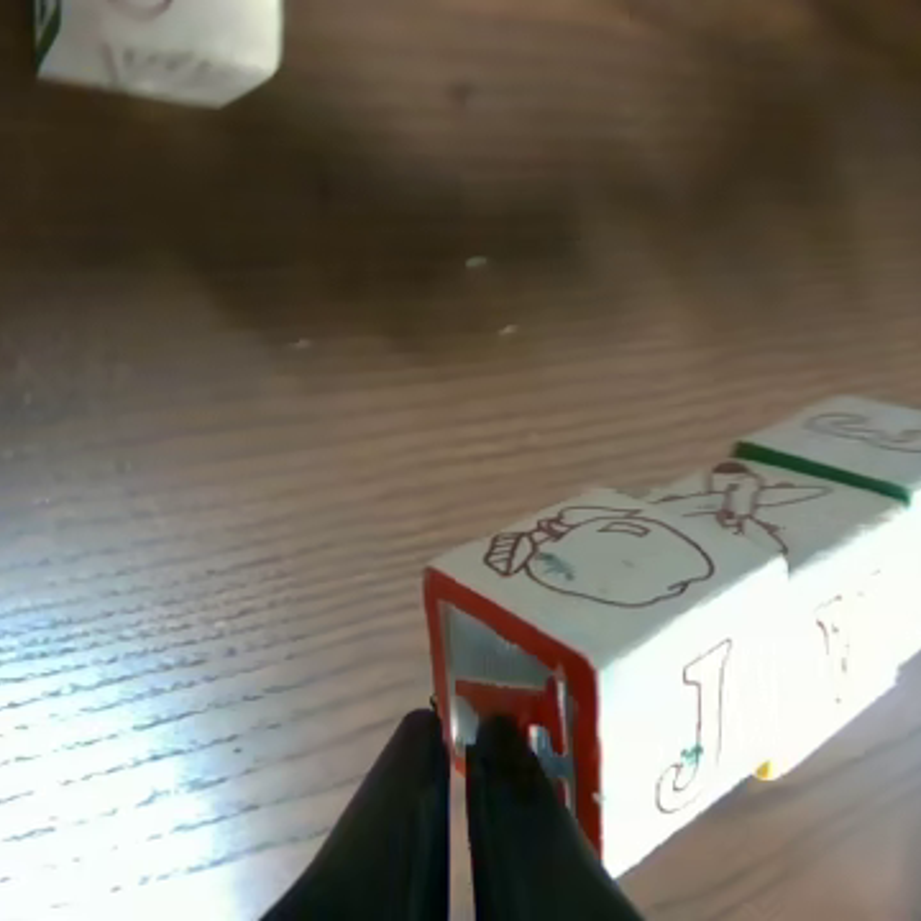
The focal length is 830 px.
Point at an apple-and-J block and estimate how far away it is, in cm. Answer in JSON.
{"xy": [686, 622], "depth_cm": 8.9}
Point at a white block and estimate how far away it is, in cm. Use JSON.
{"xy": [162, 49], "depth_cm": 11.4}
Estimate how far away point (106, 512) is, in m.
0.149
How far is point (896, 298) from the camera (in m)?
0.273
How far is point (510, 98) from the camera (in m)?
0.180
